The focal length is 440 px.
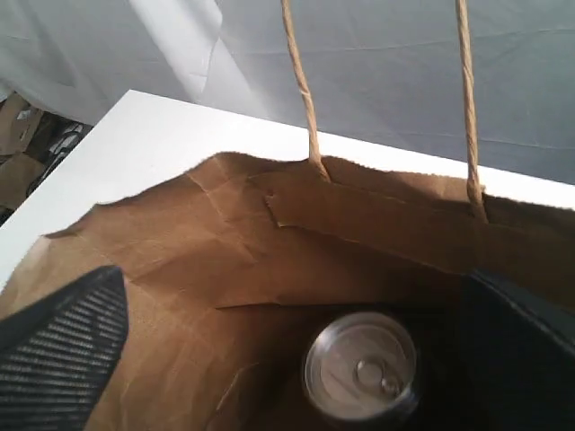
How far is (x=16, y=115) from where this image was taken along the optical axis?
7.502ft

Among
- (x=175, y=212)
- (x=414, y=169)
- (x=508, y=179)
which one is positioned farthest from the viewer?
(x=414, y=169)

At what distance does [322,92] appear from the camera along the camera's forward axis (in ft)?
3.282

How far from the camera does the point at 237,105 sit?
114.3 cm

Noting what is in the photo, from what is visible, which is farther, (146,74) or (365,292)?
(146,74)

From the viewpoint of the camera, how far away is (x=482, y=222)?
15.9 centimetres

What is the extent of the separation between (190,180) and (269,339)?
0.509 ft

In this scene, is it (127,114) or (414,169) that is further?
(127,114)

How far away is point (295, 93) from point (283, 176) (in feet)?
2.908

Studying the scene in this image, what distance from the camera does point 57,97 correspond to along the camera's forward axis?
1753mm

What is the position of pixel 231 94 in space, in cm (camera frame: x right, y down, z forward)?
(-13.9, -26.1, 111.5)

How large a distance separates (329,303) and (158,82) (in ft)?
3.299

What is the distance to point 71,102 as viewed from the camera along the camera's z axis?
1.706 m

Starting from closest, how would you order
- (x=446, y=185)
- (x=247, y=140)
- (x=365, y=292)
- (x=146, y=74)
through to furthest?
(x=446, y=185) < (x=365, y=292) < (x=247, y=140) < (x=146, y=74)

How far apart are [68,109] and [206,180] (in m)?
1.805

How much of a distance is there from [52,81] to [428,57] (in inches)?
55.81

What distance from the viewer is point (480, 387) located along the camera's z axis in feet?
0.308

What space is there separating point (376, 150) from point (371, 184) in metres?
0.347

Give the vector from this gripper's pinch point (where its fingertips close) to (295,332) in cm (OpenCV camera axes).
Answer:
(0.4, 6.1, 19.2)

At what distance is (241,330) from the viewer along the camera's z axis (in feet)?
1.023

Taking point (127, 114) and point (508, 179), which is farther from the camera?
point (127, 114)

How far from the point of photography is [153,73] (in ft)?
3.700

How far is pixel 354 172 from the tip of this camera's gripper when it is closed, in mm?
75

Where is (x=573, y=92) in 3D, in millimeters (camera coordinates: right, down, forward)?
(452, -168, 704)

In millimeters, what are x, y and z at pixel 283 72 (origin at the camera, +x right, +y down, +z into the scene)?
(-7, -288, 1012)

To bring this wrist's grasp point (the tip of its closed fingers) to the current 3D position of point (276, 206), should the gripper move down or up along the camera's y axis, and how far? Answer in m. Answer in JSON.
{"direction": "up", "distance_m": 0.029}

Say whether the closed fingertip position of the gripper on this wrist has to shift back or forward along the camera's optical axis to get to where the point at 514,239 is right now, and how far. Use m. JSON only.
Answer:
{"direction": "forward", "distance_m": 0.035}
